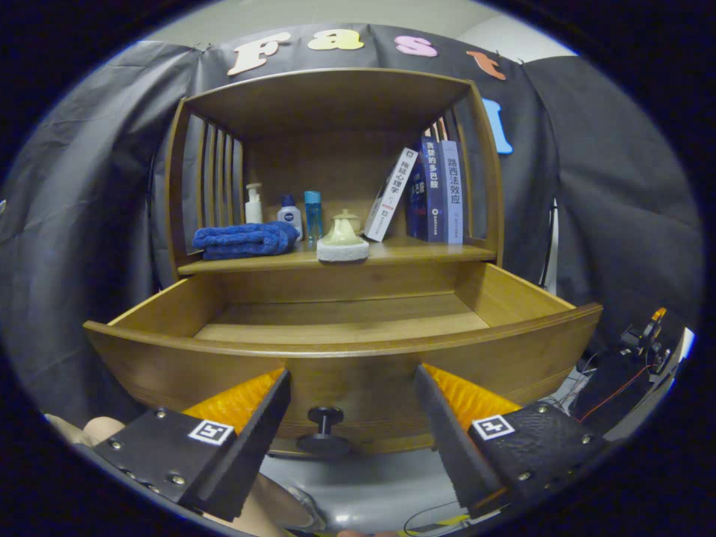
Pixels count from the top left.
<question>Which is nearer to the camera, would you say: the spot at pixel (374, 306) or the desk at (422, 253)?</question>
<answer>the desk at (422, 253)</answer>
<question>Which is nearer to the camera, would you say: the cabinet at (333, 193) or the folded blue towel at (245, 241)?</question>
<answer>the folded blue towel</answer>
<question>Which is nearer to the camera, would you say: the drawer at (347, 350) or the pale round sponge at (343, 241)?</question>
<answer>the drawer</answer>
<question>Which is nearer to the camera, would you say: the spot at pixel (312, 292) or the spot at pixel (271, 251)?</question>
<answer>the spot at pixel (271, 251)</answer>
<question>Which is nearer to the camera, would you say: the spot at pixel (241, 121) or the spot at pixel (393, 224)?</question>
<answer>the spot at pixel (241, 121)</answer>
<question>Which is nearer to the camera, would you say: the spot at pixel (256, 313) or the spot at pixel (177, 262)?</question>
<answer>the spot at pixel (177, 262)</answer>
